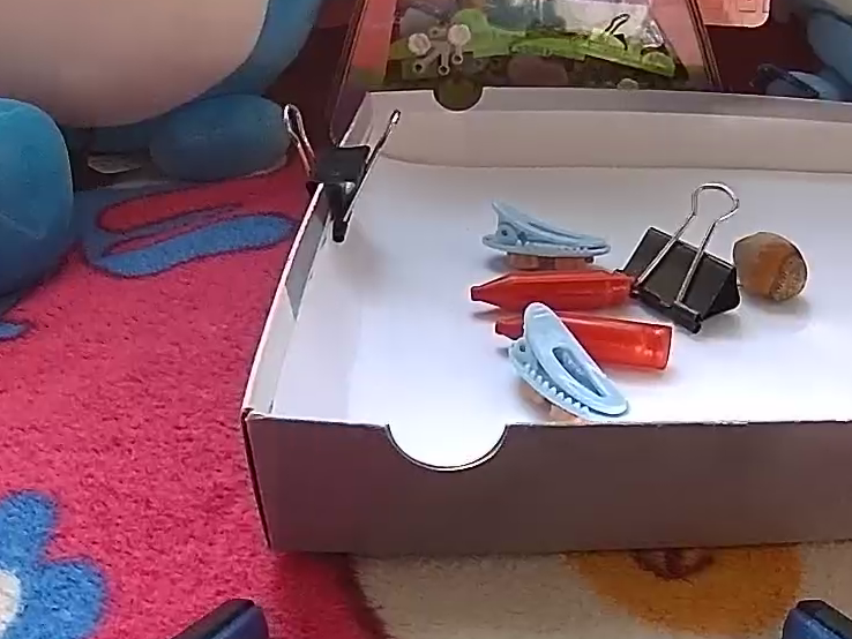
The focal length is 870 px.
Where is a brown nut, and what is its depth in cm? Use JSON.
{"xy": [769, 269], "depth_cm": 24.9}
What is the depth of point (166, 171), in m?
0.347
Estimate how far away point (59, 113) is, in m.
0.304
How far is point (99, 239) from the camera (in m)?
0.295
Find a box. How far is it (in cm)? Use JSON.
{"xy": [391, 362], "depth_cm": 22.1}
